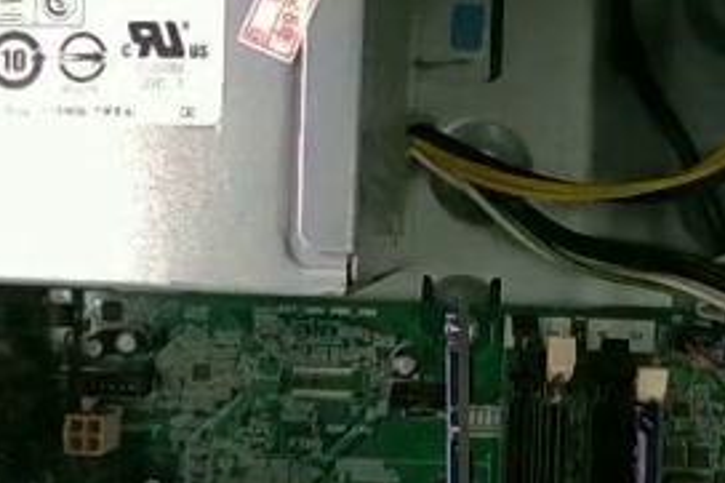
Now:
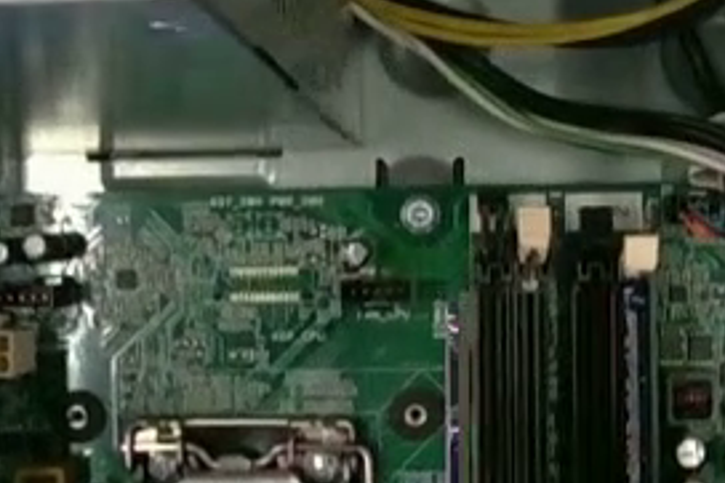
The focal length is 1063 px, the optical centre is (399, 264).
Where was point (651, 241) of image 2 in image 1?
[661, 373]
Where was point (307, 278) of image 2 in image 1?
[360, 379]
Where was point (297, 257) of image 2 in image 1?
[351, 360]
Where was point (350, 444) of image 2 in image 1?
out of view
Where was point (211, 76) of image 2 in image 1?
hidden
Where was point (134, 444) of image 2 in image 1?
out of view
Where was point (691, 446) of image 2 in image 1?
out of view
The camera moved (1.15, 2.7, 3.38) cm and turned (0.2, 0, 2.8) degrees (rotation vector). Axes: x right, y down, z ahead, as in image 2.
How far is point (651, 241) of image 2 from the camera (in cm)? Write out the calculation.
Same point in image 1: (661, 373)
Lens distortion: small
Without the rotation = (661, 373) rotated by (-0.2, 0, -2.8) degrees = (666, 364)
Disparity in y = 364 − 241 = 123 px
Pixels from centre = 364 − 264 = 100 px
Depth = (focal length × move down − pixels from centre × move ahead) / disparity = (1063 × 2.7 − 100 × 3.38) / 123 = (2870.1 − 338) / 123 = 2532.1 / 123 = 20.6 cm
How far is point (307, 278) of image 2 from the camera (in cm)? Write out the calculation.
Same point in image 1: (360, 379)
Lens distortion: small
Without the rotation = (360, 379) rotated by (-0.2, 0, -2.8) degrees = (366, 385)
Disparity in y = 385 − 278 = 107 px
Pixels from centre = 385 − 264 = 121 px
Depth = (focal length × move down − pixels from centre × move ahead) / disparity = (1063 × 2.7 − 121 × 3.38) / 107 = (2870.1 − 408.98) / 107 = 2461.12 / 107 = 23.0 cm
